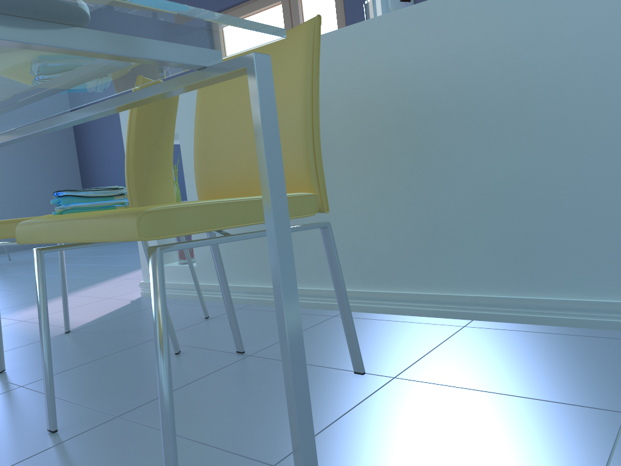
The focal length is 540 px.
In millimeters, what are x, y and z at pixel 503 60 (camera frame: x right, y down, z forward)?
(443, -396, 1233)

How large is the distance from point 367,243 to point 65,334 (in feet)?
3.28

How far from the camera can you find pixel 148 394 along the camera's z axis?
3.59 ft

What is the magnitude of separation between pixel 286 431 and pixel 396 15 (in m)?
1.05

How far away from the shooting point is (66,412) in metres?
1.04

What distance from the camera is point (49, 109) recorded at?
1002 mm

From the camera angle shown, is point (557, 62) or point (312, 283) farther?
point (312, 283)

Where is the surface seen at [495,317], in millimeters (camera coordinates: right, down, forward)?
(453, 207, 1318)

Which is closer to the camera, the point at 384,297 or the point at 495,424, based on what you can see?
the point at 495,424

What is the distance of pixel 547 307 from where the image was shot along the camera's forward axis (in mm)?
1238

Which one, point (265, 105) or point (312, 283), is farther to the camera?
point (312, 283)

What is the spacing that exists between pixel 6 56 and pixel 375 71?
984 mm

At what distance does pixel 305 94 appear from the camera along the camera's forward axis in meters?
0.99

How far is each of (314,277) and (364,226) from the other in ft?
0.83

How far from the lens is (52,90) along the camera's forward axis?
0.85 m

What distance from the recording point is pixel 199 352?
1.35m

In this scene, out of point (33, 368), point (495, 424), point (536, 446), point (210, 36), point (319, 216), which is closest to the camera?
point (210, 36)

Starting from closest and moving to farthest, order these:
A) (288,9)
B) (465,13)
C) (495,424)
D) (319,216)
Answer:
(495,424)
(465,13)
(319,216)
(288,9)

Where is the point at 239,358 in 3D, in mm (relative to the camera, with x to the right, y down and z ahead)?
(-165, 294, 1258)

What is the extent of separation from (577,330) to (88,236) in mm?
1023

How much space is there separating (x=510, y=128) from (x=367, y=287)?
23.0 inches

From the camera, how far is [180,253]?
2.06m

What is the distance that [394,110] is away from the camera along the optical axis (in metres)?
1.42
